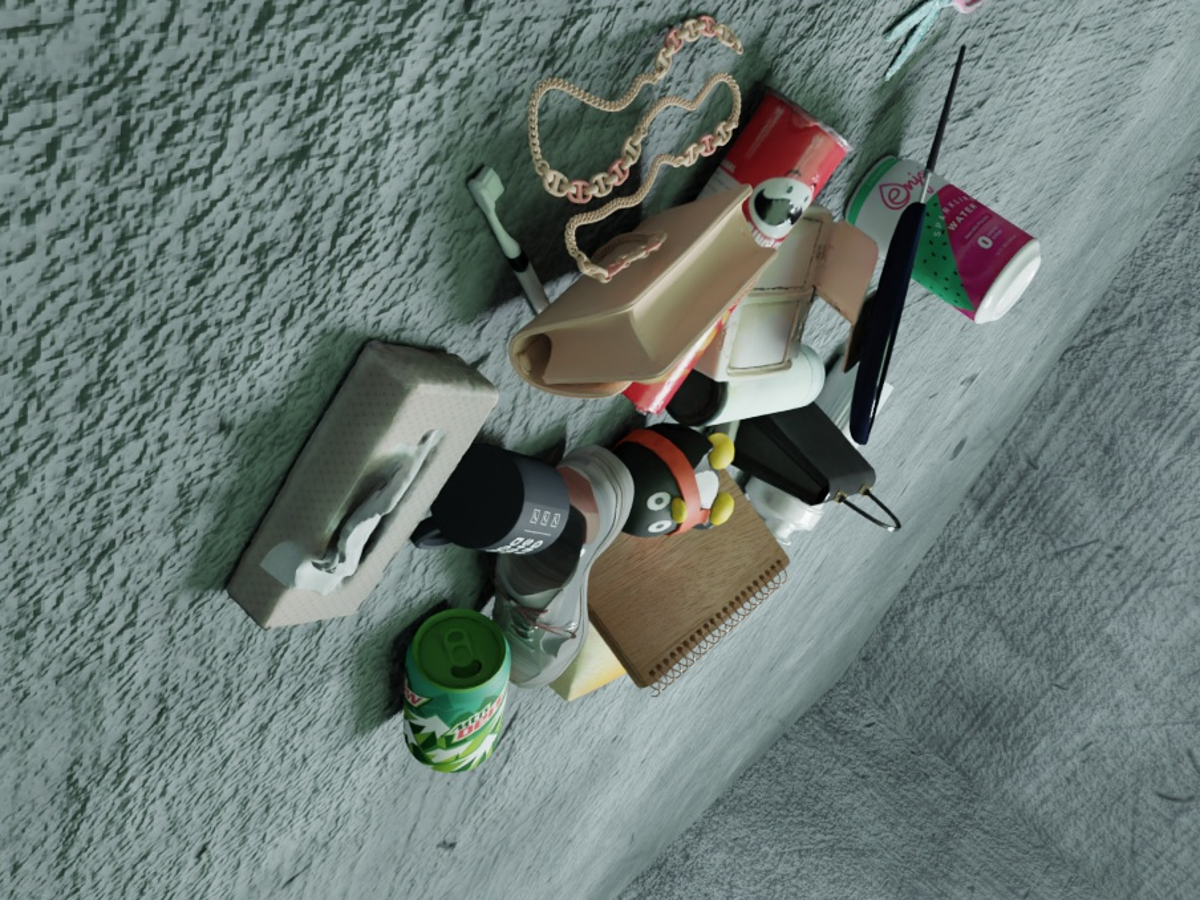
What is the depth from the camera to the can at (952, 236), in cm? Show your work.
Edge pixels: (858, 182), (1023, 293)
Real size across the line of sight ≈ 18.0 cm
Size in pixels = sqrt((1023 - 858)^2 + (293 - 182)^2) = 199 px
Focal length ≈ 1220 px
Depth = focal length * real size / size in pixels = 1220 * 18.0 / 199 = 110.4 cm
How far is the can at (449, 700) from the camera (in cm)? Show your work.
Edge pixels: (460, 608), (452, 772)
Real size across the line of sight ≈ 13.4 cm
Size in pixels = sqrt((460 - 452)^2 + (772 - 608)^2) = 164 px
Depth = focal length * real size / size in pixels = 1220 * 13.4 / 164 = 99.7 cm
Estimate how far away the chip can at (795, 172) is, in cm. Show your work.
Edge pixels: (814, 117), (624, 395)
Real size across the line of sight ≈ 23.8 cm
Size in pixels = sqrt((814 - 624)^2 + (395 - 117)^2) = 337 px
Depth = focal length * real size / size in pixels = 1220 * 23.8 / 337 = 86.2 cm
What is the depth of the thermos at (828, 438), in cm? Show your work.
Edge pixels: (840, 355), (892, 532)
Real size across the line of sight ≈ 21.5 cm
Size in pixels = sqrt((892 - 840)^2 + (532 - 355)^2) = 184 px
Depth = focal length * real size / size in pixels = 1220 * 21.5 / 184 = 142.6 cm
